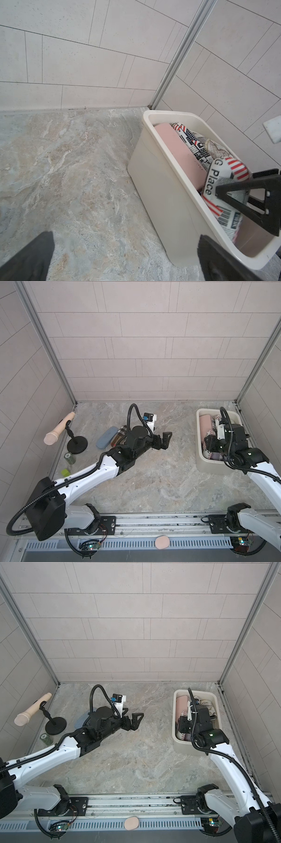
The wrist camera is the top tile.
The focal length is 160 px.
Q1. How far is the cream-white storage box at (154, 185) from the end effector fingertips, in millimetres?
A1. 271 millimetres.

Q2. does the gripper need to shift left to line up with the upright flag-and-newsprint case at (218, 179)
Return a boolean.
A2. False

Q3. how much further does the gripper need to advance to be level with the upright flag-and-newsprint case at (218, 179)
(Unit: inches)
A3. Roughly 6 inches.

